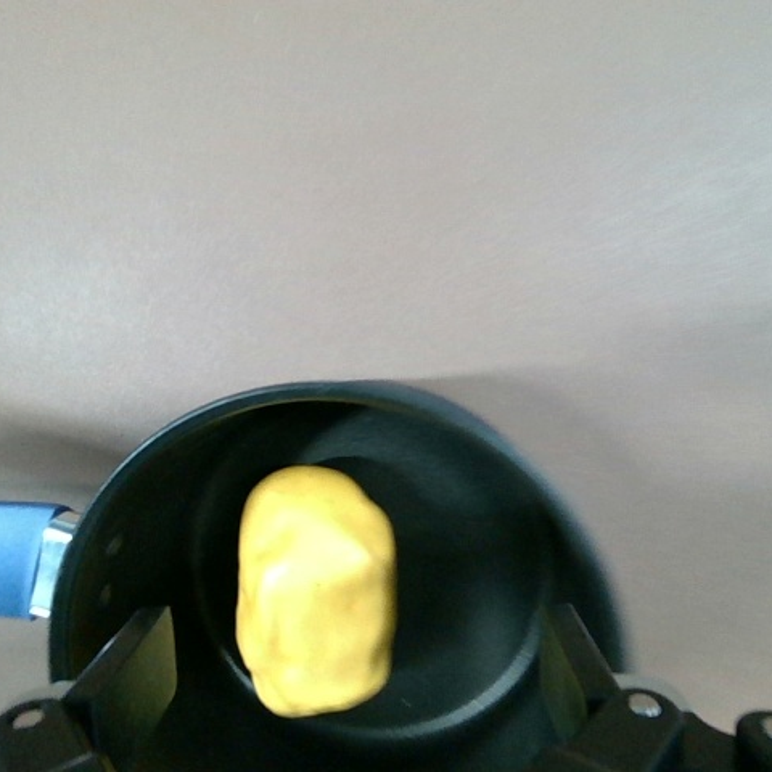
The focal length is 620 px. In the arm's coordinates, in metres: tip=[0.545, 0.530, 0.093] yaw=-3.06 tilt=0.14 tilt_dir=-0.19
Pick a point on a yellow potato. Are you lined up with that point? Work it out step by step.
Yellow potato: pixel (317, 615)
Spot straight below the gripper: (376, 570)
Gap right in the picture ≈ -0.017 m
Gap up in the picture ≈ -0.012 m
Picture right, in the arm's axes = (cos(yaw), sin(yaw)) = (cos(-3.06), sin(-3.06)) = (-0.997, -0.082)
Picture up, in the arm's axes = (-sin(yaw), cos(yaw)) = (0.082, -0.997)
Move = gap right × picture right + gap up × picture up = -0.017 × (-0.997, -0.082) + (-0.012) × (0.082, -0.997) = (0.016, 0.013) m
Goal = tip + move = (0.545, 0.530) + (0.016, 0.013) = (0.561, 0.543) m
Distance to move = √(0.016² + 0.013²) = 0.021 m
Lined up (within 0.02 m)? 0.021 ≥ 0.02, so no
